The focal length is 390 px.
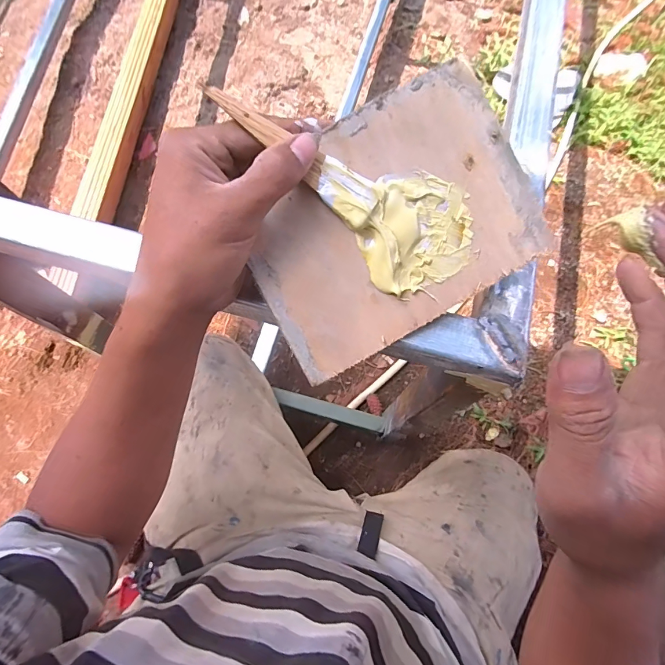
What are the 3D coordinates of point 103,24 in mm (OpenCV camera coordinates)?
(-677, -911, 1158)

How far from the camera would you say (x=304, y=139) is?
0.215m

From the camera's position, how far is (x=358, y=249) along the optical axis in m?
0.243

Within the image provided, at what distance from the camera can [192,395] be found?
56.2cm

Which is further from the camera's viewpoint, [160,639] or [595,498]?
[160,639]

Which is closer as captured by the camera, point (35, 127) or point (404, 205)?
point (404, 205)

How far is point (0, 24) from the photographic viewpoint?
3.622ft

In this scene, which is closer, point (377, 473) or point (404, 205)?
point (404, 205)

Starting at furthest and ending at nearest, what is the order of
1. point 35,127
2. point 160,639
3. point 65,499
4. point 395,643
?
point 35,127 → point 395,643 → point 65,499 → point 160,639

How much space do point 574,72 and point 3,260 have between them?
1.495m

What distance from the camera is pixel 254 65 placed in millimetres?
1157

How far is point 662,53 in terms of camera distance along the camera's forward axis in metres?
1.205

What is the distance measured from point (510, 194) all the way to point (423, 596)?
0.439m

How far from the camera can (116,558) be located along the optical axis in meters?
0.311

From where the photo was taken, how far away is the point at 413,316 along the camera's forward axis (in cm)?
25.4

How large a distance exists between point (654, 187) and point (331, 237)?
1.231m

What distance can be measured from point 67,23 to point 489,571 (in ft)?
5.364

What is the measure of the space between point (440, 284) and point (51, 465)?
0.310 m

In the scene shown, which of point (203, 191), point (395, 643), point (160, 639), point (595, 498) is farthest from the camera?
point (395, 643)

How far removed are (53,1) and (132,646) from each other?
1.550 metres

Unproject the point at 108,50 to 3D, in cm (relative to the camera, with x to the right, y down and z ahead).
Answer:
(-64.7, -81.6, 113.0)

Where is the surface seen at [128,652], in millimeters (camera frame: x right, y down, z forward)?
(-114, 179, 219)

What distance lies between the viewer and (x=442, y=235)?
0.247 m
